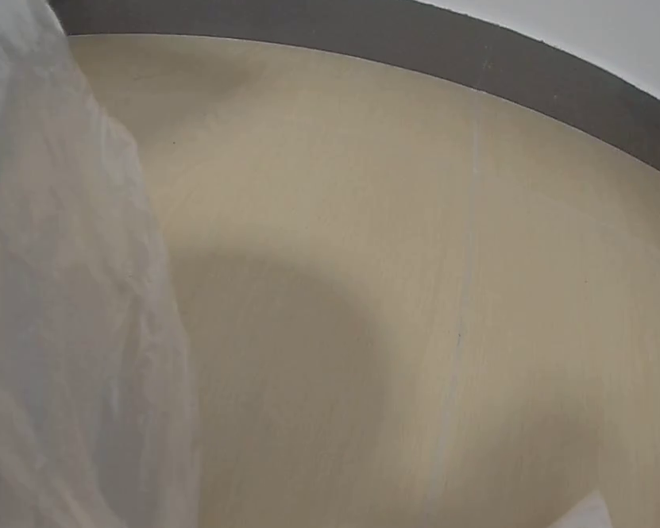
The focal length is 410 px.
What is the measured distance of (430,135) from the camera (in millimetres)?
476

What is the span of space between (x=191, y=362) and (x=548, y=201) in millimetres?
396

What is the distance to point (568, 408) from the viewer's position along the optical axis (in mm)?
284

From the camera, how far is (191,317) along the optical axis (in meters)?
0.284

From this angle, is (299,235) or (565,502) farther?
(299,235)

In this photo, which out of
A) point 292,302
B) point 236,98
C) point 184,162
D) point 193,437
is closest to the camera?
point 193,437

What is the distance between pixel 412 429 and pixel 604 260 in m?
0.293

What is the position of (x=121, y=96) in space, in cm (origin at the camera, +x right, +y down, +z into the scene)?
(-24.5, -22.2, 47.3)

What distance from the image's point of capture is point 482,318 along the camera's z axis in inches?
12.65

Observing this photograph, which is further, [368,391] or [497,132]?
[497,132]

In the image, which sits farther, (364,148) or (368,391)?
(364,148)

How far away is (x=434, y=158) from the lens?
17.61 inches

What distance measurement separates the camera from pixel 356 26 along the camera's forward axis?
21.94 inches

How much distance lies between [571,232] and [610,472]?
24.0 cm

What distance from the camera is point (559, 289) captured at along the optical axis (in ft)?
1.178

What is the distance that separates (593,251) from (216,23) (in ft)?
1.874

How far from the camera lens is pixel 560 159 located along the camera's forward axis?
504 mm

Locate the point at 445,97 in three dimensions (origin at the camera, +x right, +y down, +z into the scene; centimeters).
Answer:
(15.2, -22.0, 54.7)

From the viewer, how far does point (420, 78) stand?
574 mm

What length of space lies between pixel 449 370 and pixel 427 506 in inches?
3.86

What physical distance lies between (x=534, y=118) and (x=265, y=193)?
1.344ft

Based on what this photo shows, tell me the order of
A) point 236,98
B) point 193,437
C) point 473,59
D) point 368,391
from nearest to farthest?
point 193,437 < point 368,391 < point 236,98 < point 473,59

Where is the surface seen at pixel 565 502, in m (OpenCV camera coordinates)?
(0.170, 0.148, 0.237)
